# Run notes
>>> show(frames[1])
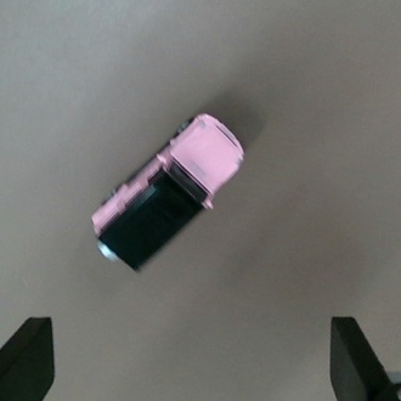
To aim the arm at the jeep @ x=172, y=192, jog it 3 cm to the left and 1 cm up.
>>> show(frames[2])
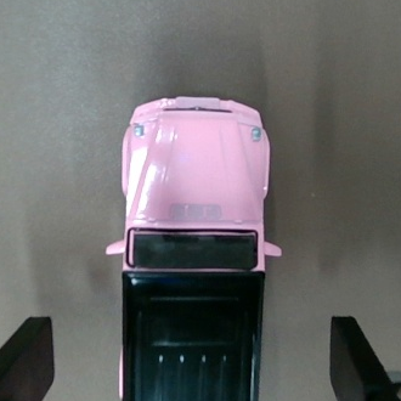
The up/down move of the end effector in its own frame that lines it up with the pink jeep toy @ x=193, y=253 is 3 cm up.
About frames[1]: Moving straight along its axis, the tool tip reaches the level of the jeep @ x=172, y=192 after 18 cm.
